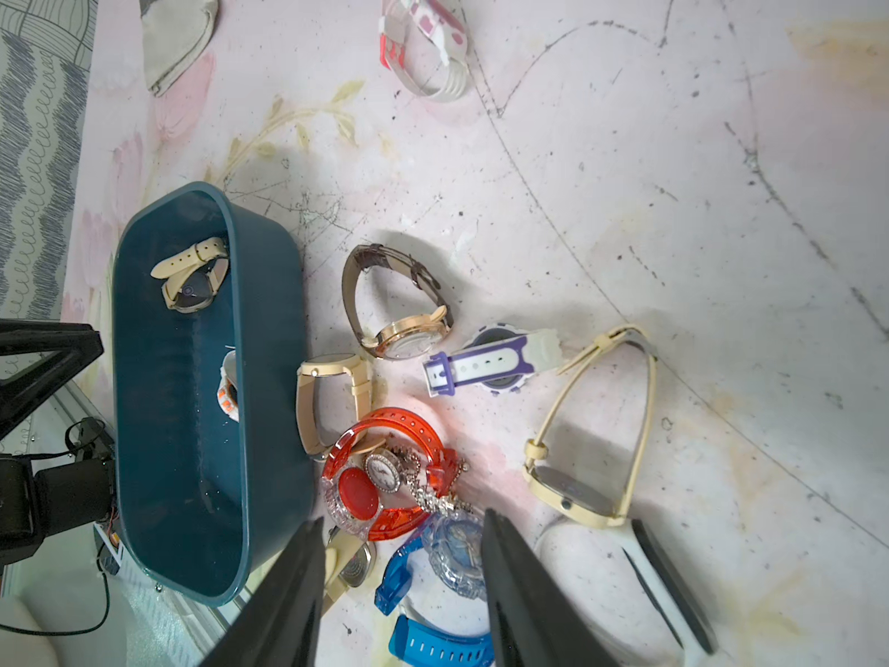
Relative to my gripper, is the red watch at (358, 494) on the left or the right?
Left for the red watch at (358, 494).
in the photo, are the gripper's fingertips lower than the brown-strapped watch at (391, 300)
Yes.
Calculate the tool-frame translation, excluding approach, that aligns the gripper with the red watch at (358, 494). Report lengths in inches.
Go 0.9 inches left and 3.2 inches down.
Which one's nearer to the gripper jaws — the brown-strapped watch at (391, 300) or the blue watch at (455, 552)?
the blue watch
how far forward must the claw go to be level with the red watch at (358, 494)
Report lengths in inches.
Close to 3.2 inches.
